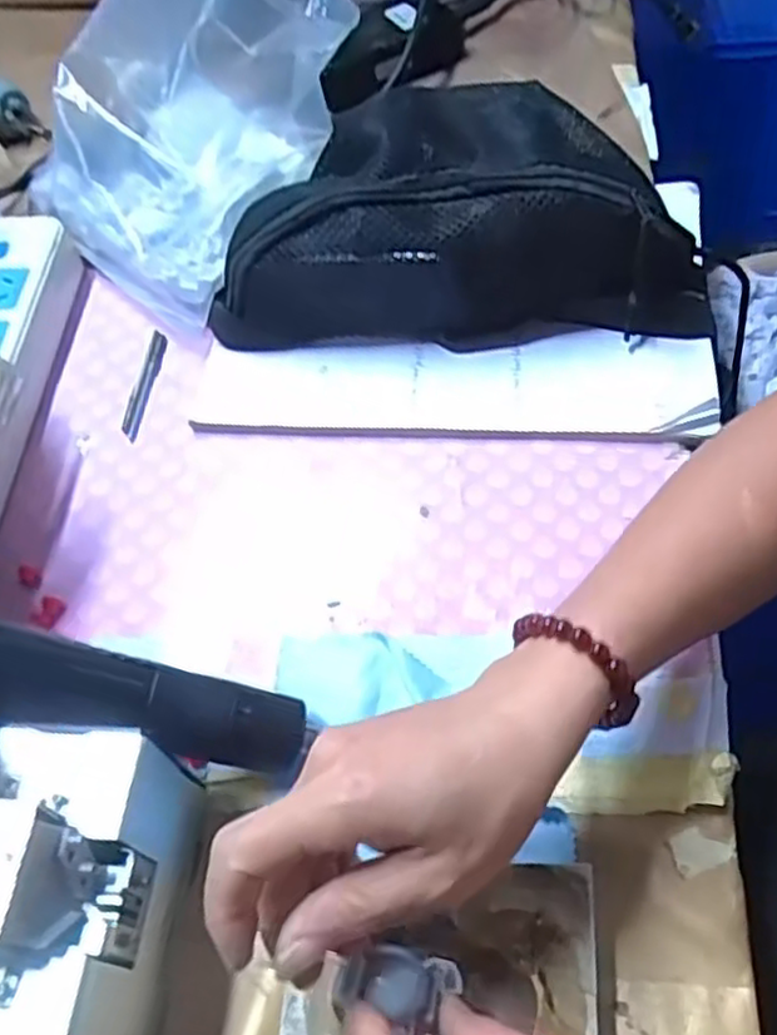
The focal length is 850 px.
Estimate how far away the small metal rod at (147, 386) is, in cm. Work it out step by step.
Edges: (162, 333), (126, 438)
Physical size: about 6.4 cm
Size in pixels = sqrt((162 - 126)^2 + (438 - 333)^2) = 111 px
Distance = focal length * physical size / size in pixels = 850 * 6.4 / 111 = 49.0 cm
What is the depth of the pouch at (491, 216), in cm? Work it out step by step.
Edges: (213, 297), (704, 278)
Physical size: about 27.7 cm
Size in pixels = sqrt((704 - 213)^2 + (297 - 278)^2) = 491 px
Distance = focal length * physical size / size in pixels = 850 * 27.7 / 491 = 48.0 cm
